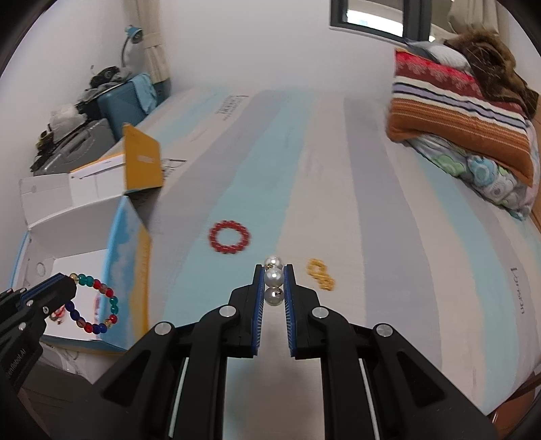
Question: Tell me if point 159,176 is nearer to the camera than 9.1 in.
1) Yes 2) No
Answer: 2

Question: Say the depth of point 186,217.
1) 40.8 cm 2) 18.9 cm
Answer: 1

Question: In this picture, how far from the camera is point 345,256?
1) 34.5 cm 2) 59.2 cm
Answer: 1

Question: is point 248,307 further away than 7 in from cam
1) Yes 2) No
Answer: 2

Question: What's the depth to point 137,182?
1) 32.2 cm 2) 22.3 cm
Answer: 1

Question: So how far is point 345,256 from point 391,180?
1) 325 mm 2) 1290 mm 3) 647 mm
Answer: 1

